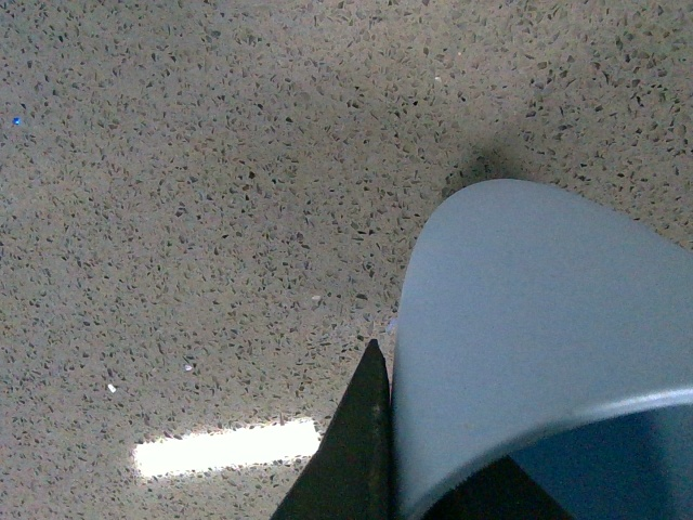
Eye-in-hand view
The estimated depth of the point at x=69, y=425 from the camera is 20cm.
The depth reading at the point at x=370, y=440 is 7cm.
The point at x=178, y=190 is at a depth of 18cm.
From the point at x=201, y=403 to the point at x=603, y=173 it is 18cm.
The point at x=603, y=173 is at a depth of 15cm.
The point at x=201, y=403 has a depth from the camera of 19cm.
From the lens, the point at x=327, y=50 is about 16cm away.
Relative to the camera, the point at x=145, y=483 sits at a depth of 20cm.
